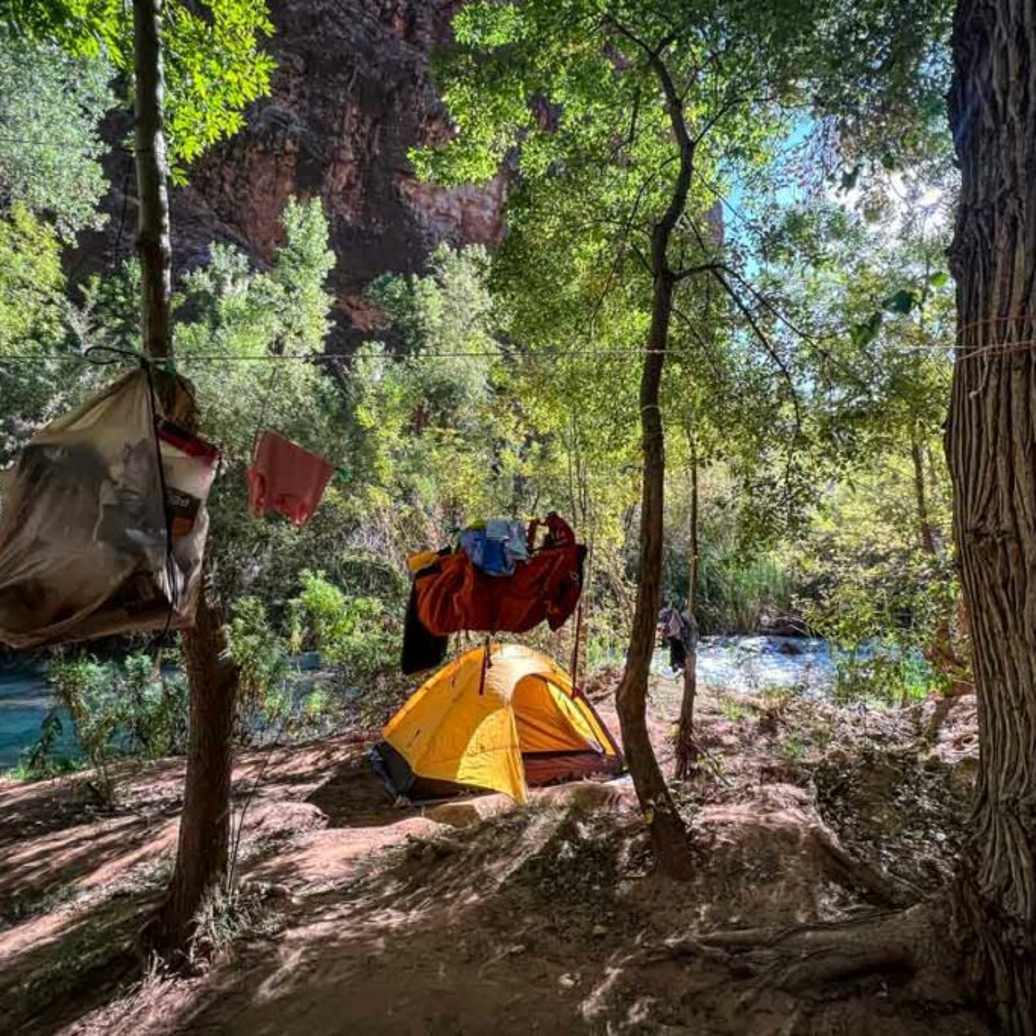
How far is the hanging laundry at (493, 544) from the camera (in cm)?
307.6
